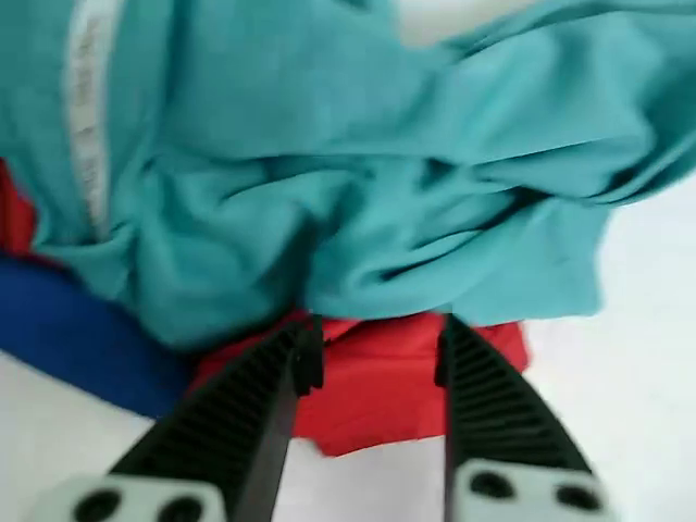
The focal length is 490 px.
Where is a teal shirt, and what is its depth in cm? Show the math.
Location: (381, 162)
Edges: (13, 175), (685, 175)
Span in the image = 685 − 13 = 672 px
Physical span ≈ 25.1 cm
Distance = focal length × physical span / span in the image = 490 × 25.1 / 672 = 18.3 cm
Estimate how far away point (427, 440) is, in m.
0.25
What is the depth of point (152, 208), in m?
0.18
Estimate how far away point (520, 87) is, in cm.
17.8
